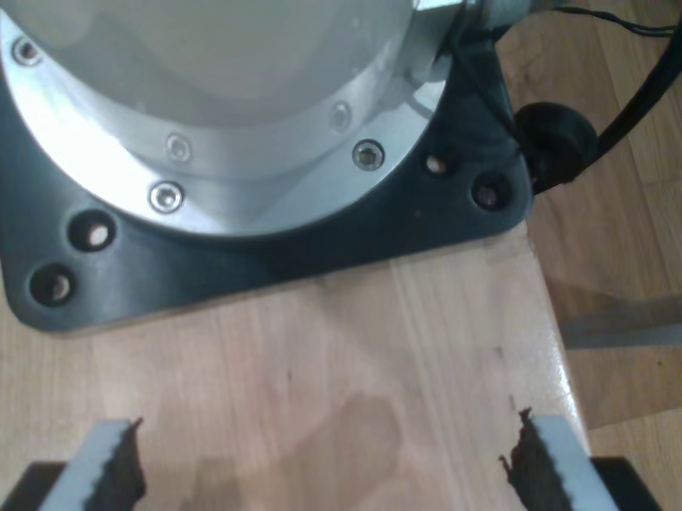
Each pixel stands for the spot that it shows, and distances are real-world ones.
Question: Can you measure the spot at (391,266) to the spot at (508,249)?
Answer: As the crow flies, the spot at (391,266) to the spot at (508,249) is 1.4 in.

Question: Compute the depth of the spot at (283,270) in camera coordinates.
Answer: The depth of the spot at (283,270) is 7.1 in.

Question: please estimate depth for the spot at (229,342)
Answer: The estimated depth of the spot at (229,342) from the camera is 7.1 in.

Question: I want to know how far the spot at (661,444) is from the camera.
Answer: The estimated depth of the spot at (661,444) from the camera is 35.5 in.

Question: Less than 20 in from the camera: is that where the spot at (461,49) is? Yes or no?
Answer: Yes

